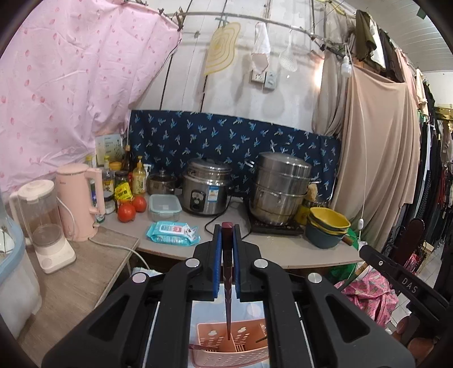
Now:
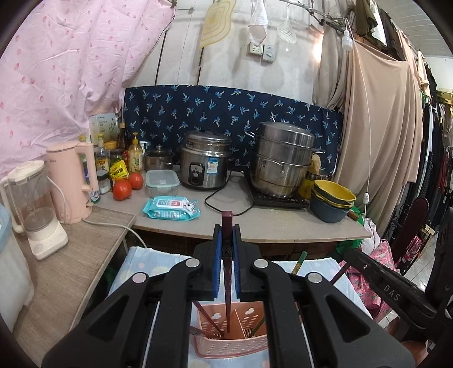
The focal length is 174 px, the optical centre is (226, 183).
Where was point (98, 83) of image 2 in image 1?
[105, 104]
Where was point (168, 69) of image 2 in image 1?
[173, 94]
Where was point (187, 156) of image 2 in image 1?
[189, 184]
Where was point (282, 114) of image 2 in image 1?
[281, 144]
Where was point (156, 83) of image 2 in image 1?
[161, 108]
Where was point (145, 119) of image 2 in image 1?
[149, 142]
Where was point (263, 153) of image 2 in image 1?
[261, 183]
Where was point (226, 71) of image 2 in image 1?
[229, 98]
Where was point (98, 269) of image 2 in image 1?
[105, 287]
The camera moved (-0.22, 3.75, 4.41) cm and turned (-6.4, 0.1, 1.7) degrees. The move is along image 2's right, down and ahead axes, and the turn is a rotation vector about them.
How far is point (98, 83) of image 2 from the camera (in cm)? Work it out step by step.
In image 1: (105, 104)
Lens distortion: too large to triangulate
Estimated depth ≈ 58.4 cm
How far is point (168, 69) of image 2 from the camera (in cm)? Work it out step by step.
In image 1: (173, 94)
Lens distortion: too large to triangulate
Estimated depth ≈ 92.1 cm
